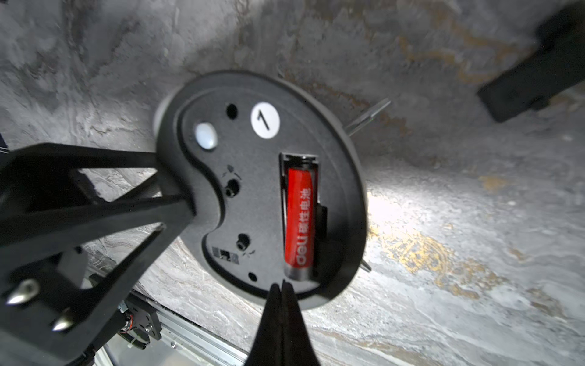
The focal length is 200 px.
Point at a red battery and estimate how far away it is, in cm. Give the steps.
Location: (301, 187)
Edge pixels: (298, 280), (302, 167)
Size in the image = √((302 − 298)² + (280 − 167)²) = 113 px
Real size ≈ 4.9 cm
Depth = focal length × real size / size in the image = 200 × 4.9 / 113 = 8.7 cm
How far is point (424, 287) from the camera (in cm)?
13.2
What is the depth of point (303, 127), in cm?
7.8
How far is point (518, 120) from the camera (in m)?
0.089
